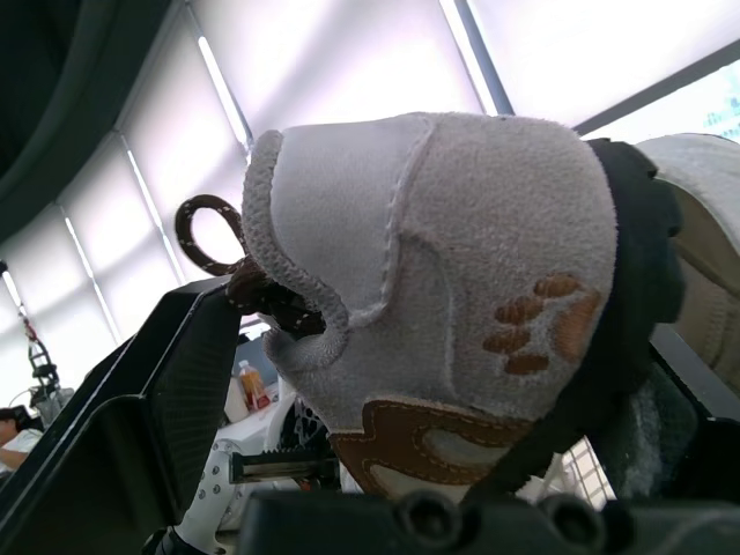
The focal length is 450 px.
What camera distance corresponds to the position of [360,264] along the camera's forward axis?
0.219ft

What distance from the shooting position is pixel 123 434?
0.063 m

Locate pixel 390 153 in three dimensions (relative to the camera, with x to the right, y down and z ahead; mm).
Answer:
(3, -19, 66)

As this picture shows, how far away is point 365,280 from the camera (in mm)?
67

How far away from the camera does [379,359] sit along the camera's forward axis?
72 millimetres

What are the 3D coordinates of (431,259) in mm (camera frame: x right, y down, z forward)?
(8, -3, 63)

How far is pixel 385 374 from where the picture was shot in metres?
0.072

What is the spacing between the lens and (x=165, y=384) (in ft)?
0.218

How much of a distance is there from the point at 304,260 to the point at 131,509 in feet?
0.147

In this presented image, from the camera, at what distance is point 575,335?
6.3 cm

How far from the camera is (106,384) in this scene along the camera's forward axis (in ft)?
0.212

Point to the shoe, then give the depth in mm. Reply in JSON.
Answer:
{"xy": [463, 253], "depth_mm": 62}

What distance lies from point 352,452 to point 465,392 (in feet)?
0.091

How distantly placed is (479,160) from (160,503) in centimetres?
7.1
